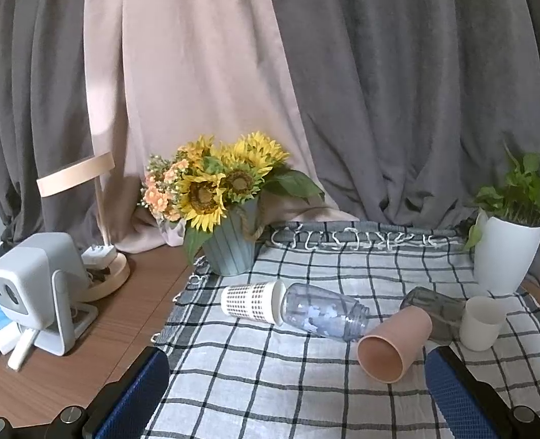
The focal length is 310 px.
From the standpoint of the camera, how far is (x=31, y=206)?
78.9 centimetres

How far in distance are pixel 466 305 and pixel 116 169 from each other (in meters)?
0.814

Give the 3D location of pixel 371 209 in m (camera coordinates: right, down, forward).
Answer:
(0.224, -0.026, 0.668)

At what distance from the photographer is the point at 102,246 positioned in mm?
685

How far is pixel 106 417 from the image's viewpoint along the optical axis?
0.062 meters

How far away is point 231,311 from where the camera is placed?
0.481 m

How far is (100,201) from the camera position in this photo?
70.1 centimetres

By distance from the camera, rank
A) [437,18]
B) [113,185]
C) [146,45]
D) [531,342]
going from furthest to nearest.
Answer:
1. [113,185]
2. [146,45]
3. [437,18]
4. [531,342]

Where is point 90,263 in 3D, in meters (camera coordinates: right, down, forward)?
(-0.412, 0.086, 0.626)

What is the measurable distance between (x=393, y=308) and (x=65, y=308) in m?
0.559

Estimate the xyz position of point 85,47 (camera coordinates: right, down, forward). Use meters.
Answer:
(-0.448, -0.429, 0.574)

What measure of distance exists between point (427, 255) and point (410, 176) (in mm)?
176

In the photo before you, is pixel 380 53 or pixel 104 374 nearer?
pixel 104 374

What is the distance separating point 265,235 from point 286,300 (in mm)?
285

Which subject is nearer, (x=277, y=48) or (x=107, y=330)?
(x=107, y=330)

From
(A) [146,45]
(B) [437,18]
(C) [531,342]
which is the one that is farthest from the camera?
(A) [146,45]

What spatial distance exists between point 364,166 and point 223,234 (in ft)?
1.027

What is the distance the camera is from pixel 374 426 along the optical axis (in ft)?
0.937

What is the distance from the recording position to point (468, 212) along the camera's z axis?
24.59 inches

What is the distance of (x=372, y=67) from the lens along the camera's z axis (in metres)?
0.524

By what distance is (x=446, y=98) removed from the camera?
47.8 centimetres

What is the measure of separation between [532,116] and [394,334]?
502 mm

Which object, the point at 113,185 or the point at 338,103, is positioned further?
the point at 113,185
